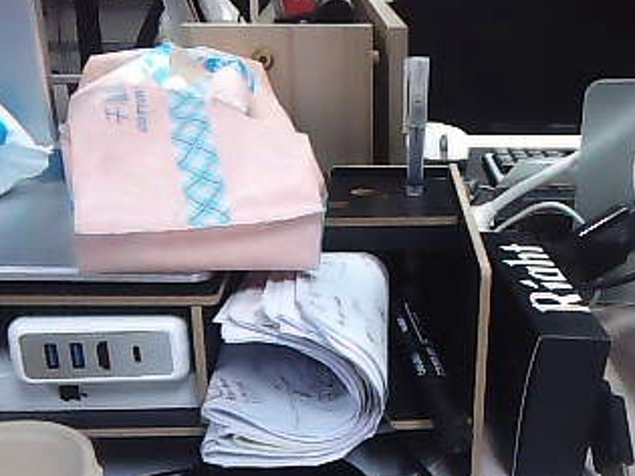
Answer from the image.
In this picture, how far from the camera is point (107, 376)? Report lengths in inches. About 16.6in.
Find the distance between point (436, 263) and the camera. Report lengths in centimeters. Somewhere near 49.9cm.
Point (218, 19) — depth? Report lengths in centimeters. 62.8cm.
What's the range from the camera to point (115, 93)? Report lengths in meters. It's 0.426m away.
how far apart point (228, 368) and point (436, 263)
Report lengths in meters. Close to 0.141m.
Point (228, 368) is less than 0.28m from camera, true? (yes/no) No
